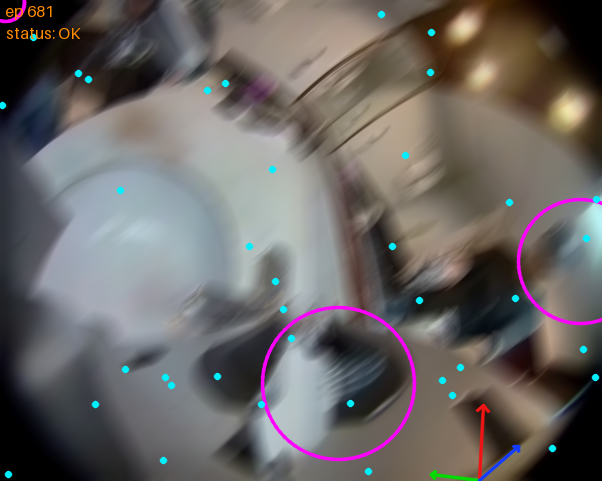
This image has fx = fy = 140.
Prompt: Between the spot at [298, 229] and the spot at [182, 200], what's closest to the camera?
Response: spot at [182, 200]

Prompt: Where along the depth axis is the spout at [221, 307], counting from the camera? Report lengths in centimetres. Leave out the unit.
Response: 9.4

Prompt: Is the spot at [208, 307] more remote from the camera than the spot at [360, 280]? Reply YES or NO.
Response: NO.

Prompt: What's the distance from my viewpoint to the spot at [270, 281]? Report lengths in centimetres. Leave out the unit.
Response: 23.6

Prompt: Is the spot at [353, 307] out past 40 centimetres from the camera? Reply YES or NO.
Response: NO.

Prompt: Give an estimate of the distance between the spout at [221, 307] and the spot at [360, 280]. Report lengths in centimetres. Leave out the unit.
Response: 19.6

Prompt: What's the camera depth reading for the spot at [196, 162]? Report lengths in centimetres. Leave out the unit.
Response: 21.6

